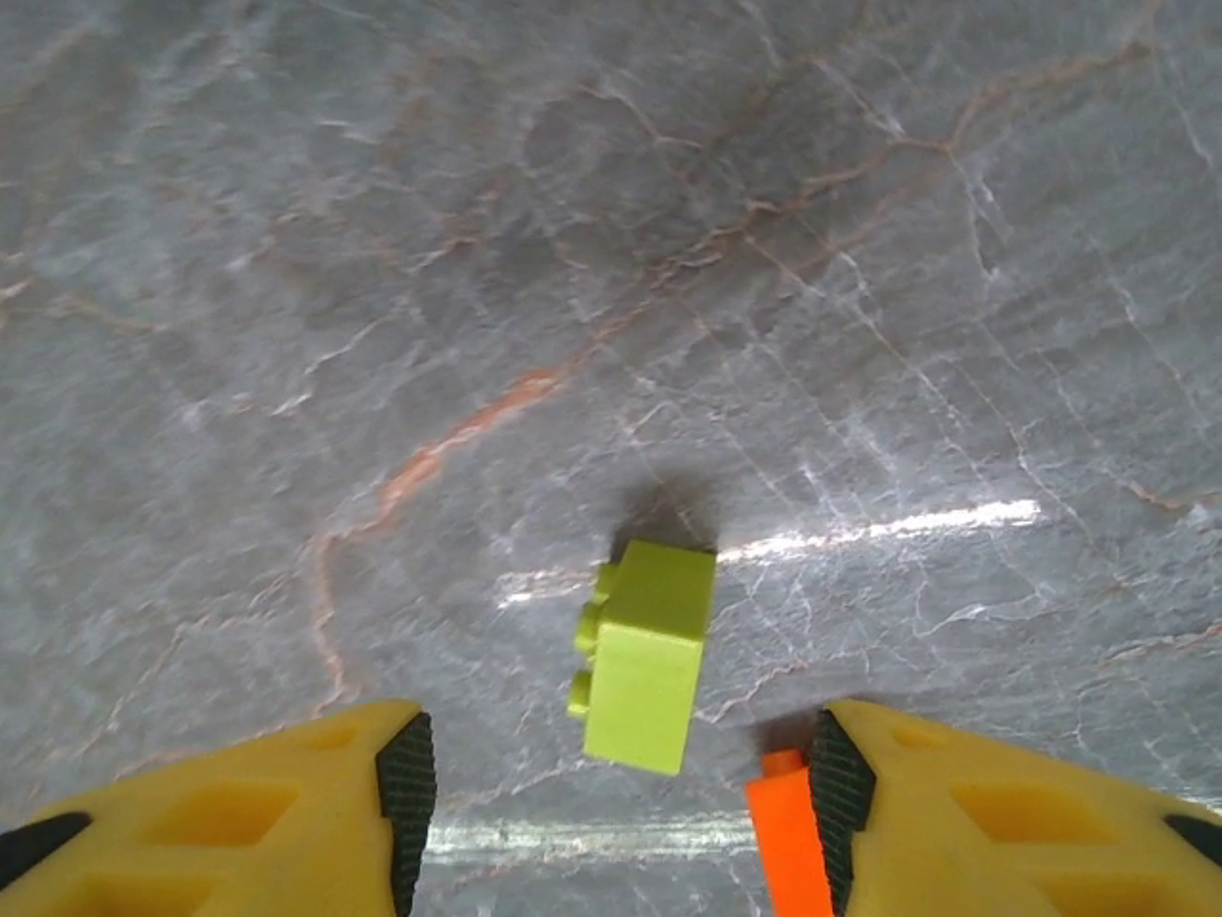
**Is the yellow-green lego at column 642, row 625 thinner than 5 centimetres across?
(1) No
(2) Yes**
2

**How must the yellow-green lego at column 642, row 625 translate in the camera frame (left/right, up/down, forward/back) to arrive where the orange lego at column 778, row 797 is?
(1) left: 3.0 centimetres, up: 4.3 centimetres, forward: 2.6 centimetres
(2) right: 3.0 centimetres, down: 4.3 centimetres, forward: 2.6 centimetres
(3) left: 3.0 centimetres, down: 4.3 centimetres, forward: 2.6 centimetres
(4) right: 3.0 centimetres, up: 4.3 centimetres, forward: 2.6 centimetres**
2

